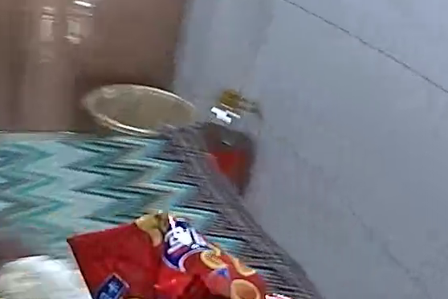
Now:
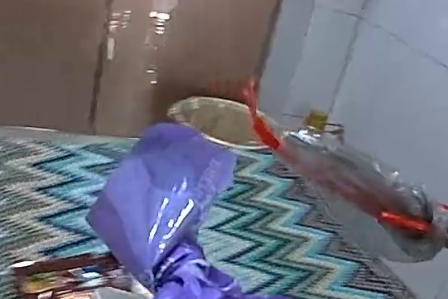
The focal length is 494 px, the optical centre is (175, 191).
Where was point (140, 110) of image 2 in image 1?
[59, 103]
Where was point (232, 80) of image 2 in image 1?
[146, 66]
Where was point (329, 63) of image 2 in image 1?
[242, 42]
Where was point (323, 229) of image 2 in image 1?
[208, 208]
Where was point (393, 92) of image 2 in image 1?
[305, 65]
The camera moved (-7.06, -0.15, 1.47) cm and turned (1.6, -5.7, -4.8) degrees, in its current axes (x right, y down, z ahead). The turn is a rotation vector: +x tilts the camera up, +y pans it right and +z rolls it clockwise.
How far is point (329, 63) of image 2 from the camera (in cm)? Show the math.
Same point in image 1: (242, 42)
Lens distortion: too large to triangulate
Estimated depth ≈ 118.9 cm
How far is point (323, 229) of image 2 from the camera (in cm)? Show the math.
Same point in image 1: (208, 208)
Lens distortion: too large to triangulate
Estimated depth ≈ 49.3 cm
